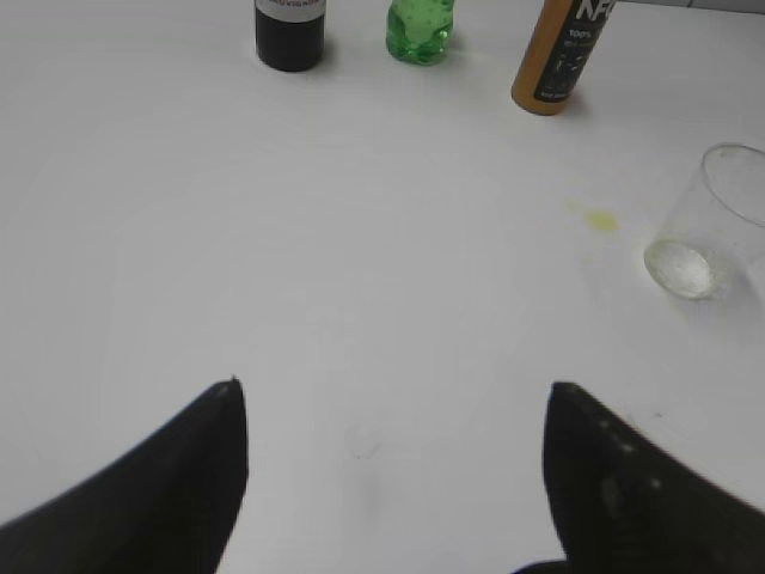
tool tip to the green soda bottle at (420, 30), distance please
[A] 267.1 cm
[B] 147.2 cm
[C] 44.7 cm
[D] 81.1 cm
[C] 44.7 cm
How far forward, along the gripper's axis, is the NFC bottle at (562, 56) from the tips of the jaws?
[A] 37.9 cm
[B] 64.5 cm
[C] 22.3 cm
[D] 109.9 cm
[A] 37.9 cm
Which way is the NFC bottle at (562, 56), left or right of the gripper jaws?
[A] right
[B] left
[A] right
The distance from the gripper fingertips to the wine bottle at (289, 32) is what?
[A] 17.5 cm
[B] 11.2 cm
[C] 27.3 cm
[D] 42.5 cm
[D] 42.5 cm
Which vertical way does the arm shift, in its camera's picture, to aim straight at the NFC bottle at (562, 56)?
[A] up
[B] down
[A] up
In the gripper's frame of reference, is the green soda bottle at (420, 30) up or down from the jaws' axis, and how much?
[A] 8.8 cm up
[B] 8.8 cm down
[A] 8.8 cm up
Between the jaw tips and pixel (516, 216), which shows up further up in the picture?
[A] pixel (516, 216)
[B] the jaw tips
[A] pixel (516, 216)
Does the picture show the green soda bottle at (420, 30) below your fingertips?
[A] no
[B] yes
[A] no
